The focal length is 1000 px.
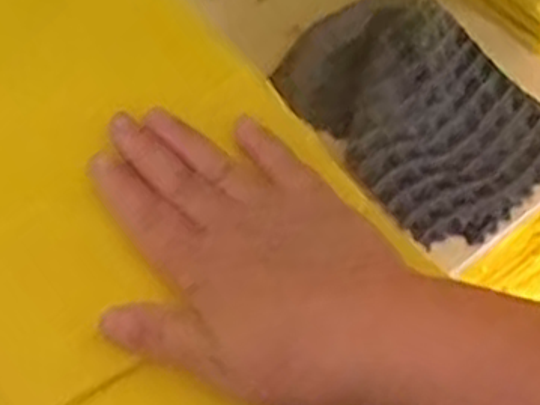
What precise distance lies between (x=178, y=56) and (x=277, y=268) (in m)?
0.127

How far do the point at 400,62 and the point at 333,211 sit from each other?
15.2 cm

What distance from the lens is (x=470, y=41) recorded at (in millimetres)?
543

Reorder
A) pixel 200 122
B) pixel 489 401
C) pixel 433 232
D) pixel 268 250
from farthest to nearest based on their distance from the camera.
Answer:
1. pixel 433 232
2. pixel 200 122
3. pixel 268 250
4. pixel 489 401

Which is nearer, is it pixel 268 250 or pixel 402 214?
pixel 268 250

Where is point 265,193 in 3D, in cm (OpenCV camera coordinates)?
(-0.2, -0.4, 41.3)

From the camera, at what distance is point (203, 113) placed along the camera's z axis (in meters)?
0.445

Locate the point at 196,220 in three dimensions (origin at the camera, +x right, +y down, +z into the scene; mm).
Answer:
(-30, 7, 405)

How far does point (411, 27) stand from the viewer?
0.533 m

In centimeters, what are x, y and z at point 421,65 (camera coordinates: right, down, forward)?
(7.9, -7.1, 52.5)

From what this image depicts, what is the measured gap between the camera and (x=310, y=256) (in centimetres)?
37.8

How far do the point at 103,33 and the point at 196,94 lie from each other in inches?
1.97

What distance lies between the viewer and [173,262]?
39.7 cm

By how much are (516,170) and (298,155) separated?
0.142 meters

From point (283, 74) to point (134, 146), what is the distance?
5.52 inches

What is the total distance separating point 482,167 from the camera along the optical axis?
19.96 inches

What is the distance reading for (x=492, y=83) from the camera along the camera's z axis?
53.4 centimetres

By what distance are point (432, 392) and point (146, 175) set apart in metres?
0.155

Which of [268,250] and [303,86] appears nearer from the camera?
[268,250]

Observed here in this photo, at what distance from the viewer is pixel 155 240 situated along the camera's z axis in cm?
40.6

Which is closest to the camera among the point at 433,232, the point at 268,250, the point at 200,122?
the point at 268,250

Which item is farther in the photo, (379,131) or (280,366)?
(379,131)

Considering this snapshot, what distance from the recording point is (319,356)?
350 millimetres
